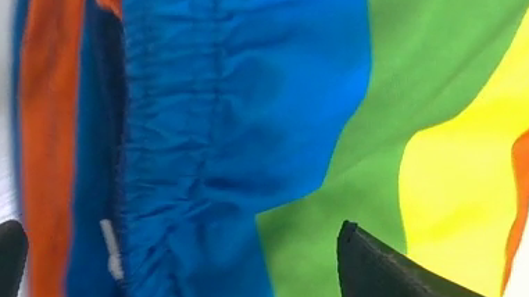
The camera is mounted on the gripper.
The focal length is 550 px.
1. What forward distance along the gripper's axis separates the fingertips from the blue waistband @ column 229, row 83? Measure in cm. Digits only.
3.7
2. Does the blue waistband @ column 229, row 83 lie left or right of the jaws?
right
